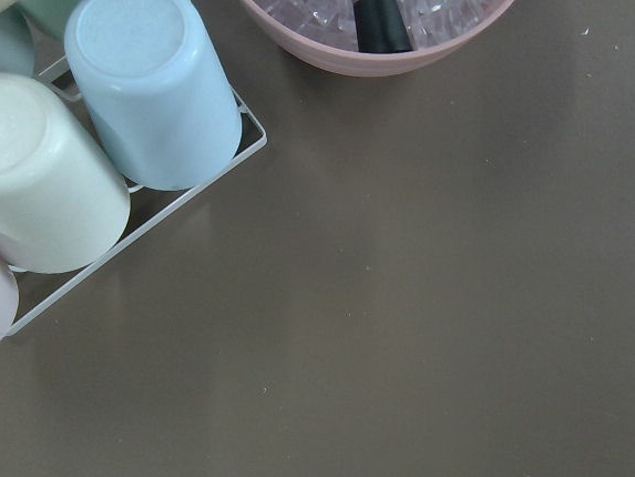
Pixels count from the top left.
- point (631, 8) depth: 39.1 centimeters
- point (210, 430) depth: 35.0 centimeters
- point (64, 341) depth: 35.2 centimeters
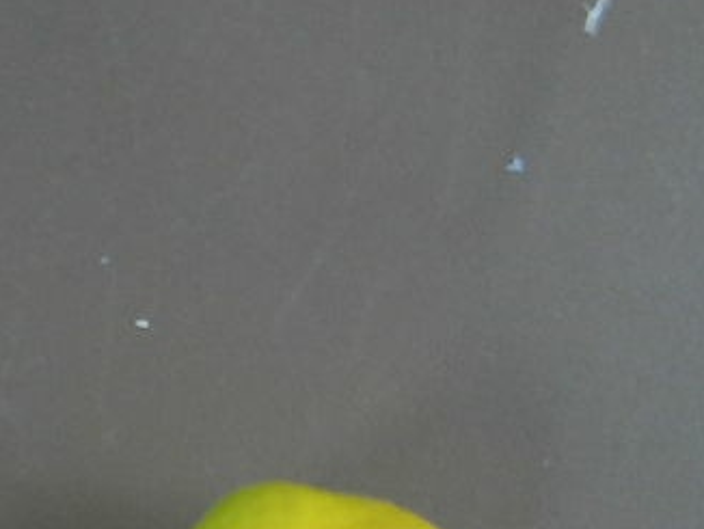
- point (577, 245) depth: 19.6 centimeters
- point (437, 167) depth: 19.0 centimeters
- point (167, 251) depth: 18.0 centimeters
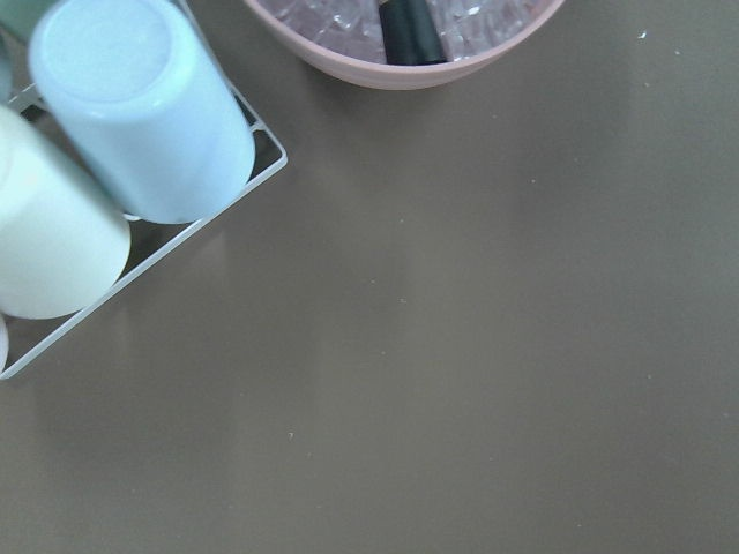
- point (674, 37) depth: 36.1 centimeters
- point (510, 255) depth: 34.9 centimeters
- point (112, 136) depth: 19.6 centimeters
